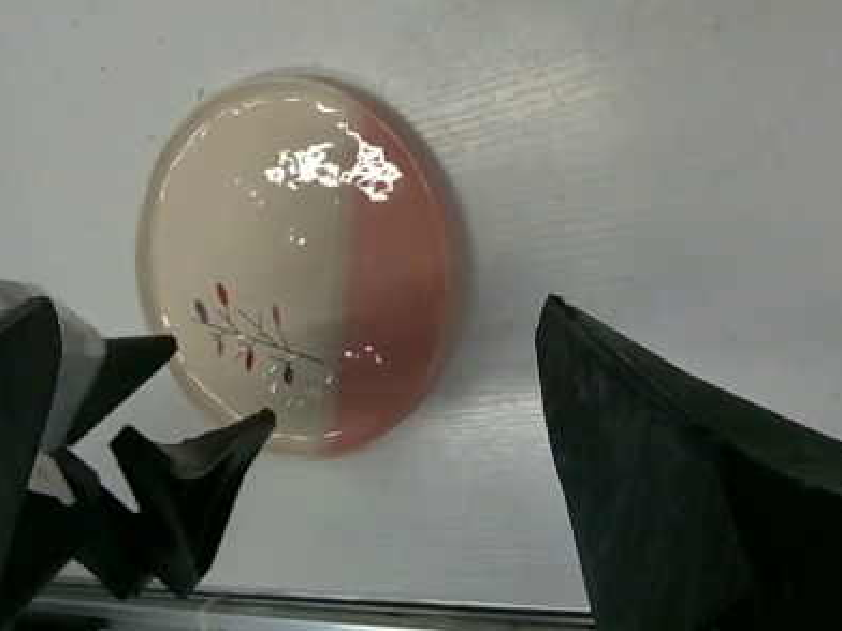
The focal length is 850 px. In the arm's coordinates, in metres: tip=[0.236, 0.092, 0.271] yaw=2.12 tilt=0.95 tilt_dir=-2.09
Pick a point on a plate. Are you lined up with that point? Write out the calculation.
Plate: at (295, 254)
Going straight down, the gripper lands at: (650, 221)
Gap right in the picture ≈ -0.190 m
Gap up in the picture ≈ -0.028 m
Picture right, in the arm's axes = (cos(yaw), sin(yaw)) = (cos(2.12), sin(2.12)) = (-0.522, 0.853)
Picture up, in the arm's axes = (-sin(yaw), cos(yaw)) = (-0.853, -0.522)
Move = gap right × picture right + gap up × picture up = -0.190 × (-0.522, 0.853) + (-0.028) × (-0.853, -0.522) = (0.123, -0.147) m
New position = tip + move = (0.236, 0.092) + (0.123, -0.147) = (0.359, -0.055) m
Distance to move = √(0.123² + (-0.147)²) = 0.192 m
Lined up (within 0.02 m)? 0.192 ≥ 0.02, so no
